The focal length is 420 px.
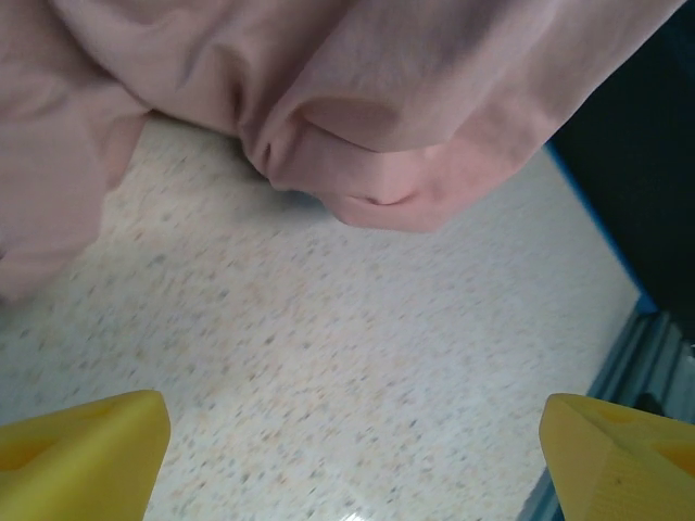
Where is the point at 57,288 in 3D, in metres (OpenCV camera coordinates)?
(-0.133, 0.013, 0.191)

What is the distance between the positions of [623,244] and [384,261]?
1.632ft

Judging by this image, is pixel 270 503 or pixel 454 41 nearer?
pixel 454 41

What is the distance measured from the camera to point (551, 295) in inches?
17.40

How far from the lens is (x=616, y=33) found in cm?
17.3

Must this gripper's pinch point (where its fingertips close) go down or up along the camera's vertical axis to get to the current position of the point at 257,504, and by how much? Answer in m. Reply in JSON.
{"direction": "down", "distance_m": 0.082}

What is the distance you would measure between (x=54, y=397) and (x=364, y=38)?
0.19 metres

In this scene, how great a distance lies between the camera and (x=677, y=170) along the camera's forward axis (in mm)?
563

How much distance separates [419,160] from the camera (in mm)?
209

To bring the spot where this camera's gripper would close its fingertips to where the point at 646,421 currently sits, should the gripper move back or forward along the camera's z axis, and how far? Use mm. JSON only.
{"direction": "back", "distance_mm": 18}

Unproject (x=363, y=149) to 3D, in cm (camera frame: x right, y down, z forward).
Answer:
(0.7, -5.1, 19.5)

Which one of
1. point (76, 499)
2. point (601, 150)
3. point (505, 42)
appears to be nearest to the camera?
point (76, 499)

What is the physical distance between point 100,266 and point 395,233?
21.1 cm

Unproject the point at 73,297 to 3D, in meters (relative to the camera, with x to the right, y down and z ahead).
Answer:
(-0.127, 0.018, 0.193)

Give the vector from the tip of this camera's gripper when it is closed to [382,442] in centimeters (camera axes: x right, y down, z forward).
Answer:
(2.0, 7.5, 16.0)

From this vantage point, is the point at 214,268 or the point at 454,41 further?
the point at 214,268

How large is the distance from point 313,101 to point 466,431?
0.24 metres

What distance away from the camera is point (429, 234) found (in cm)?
36.6

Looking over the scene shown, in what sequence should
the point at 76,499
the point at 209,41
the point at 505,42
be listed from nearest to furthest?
the point at 76,499
the point at 505,42
the point at 209,41

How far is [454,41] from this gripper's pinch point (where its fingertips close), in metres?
0.14

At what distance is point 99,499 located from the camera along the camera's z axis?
0.233 feet

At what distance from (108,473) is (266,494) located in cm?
15.2

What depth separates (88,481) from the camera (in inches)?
2.69

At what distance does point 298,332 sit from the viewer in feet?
0.83

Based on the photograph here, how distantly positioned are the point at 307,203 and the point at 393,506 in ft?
0.65

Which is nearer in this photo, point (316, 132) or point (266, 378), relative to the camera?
point (316, 132)

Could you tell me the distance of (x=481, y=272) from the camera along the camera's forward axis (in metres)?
0.39
